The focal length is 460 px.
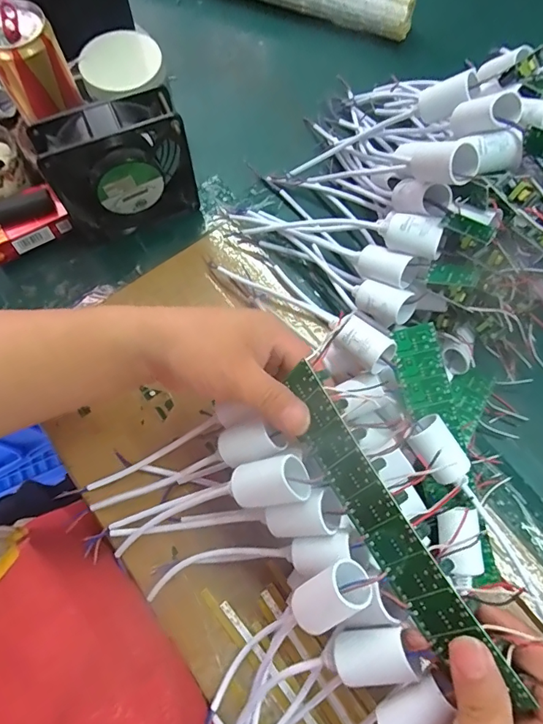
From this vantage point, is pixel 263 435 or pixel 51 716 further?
pixel 263 435

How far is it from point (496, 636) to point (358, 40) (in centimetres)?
66.1

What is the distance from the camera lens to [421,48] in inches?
23.48

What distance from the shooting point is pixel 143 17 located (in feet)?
1.81

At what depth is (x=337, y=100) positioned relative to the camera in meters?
0.51

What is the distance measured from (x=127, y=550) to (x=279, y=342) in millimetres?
211

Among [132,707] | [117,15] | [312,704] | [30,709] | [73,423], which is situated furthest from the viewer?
[117,15]

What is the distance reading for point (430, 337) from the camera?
0.35 metres

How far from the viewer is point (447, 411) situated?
35.0cm

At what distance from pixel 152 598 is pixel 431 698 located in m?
0.21

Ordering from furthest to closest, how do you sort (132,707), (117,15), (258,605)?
(117,15), (258,605), (132,707)

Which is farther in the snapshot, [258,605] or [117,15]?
[117,15]

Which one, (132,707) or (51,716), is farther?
(132,707)

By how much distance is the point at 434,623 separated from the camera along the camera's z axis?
9.64 inches

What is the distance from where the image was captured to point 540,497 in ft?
1.26

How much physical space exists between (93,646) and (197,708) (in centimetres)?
10.3

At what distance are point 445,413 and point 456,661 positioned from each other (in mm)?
171

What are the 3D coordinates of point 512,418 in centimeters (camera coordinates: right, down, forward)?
(21.1, 4.9, 40.1)

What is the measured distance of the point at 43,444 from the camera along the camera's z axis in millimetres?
842

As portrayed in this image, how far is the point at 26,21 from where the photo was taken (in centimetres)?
36.4

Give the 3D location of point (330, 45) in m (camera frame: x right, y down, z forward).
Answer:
(0.075, -0.404, 0.586)

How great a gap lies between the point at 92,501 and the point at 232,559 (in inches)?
4.89

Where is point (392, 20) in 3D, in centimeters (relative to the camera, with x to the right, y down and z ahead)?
(13.7, -38.8, 52.2)
